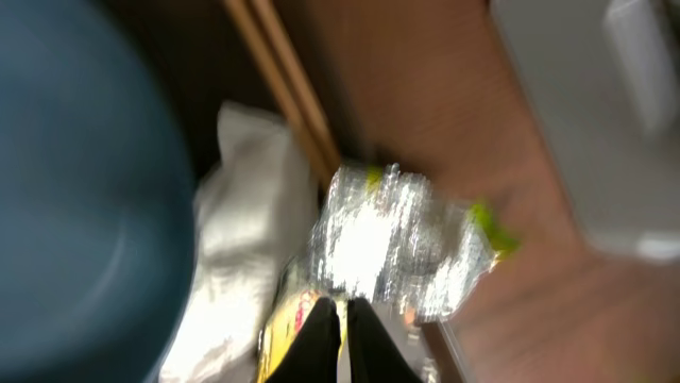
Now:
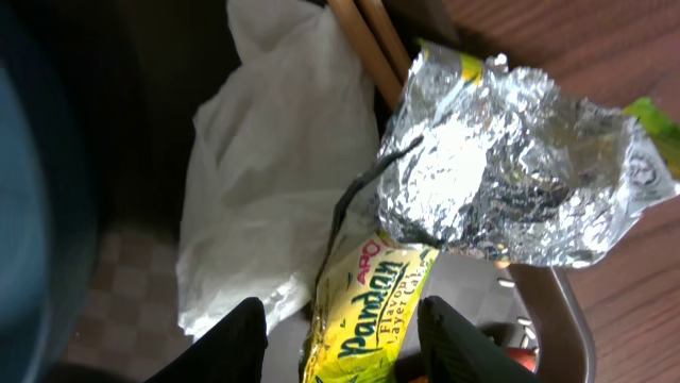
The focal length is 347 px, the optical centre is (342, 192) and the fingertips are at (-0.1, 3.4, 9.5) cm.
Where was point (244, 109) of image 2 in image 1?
[222, 196]
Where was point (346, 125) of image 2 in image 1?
[296, 208]
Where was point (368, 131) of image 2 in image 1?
[312, 211]
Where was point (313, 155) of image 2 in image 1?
[270, 231]
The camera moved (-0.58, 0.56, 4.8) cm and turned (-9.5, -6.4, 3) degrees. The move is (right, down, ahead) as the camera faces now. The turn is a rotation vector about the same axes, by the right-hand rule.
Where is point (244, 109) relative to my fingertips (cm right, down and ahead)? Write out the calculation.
Same point in image 1: (222, 196)
Lens distortion: small
With the camera's turn undone = (222, 196) rotated by (9.5, 6.4, -3) degrees = (262, 144)
Shift in y = 144 − 109 = 35 px
Pixels from centre = 144 − 192 = -48 px
Depth = (focal length × move down − pixels from centre × move ahead) / shift = (347 × 0.56 − (-48) × 4.8) / 35 = (194.32 − (-230.4)) / 35 = 424.72 / 35 = 12.1 cm
Right of the camera = (x − centre x) × depth / focal length = (244 − 342) × 12.1 / 347 = -3.4 cm
Down from the camera = (y − centre y) × depth / focal length = (109 − 192) × 12.1 / 347 = -2.9 cm
Offset = (right, down, depth) − fingertips = (-3.4, -2.9, 12.1) − (-0.1, 3.4, 9.5) = (-3.3, -6.3, 2.6) cm
Between the fingers? no
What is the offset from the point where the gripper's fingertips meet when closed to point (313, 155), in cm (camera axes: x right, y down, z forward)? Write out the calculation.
Same point in image 1: (270, 231)
Lens distortion: small
With the camera's turn undone = (270, 231) rotated by (9.5, 6.4, -3) degrees = (311, 176)
Shift in y = 176 − 155 = 21 px
Pixels from centre = 176 − 192 = -16 px
Depth = (focal length × move down − pixels from centre × move ahead) / shift = (347 × 0.56 − (-16) × 4.8) / 21 = (194.32 − (-76.8)) / 21 = 271.12 / 21 = 12.9 cm
Right of the camera = (x − centre x) × depth / focal length = (313 − 342) × 12.9 / 347 = -1.1 cm
Down from the camera = (y − centre y) × depth / focal length = (155 − 192) × 12.9 / 347 = -1.4 cm
Offset = (right, down, depth) − fingertips = (-1.1, -1.4, 12.9) − (-0.1, 3.4, 9.5) = (-1.0, -4.8, 3.4) cm
Between the fingers? no
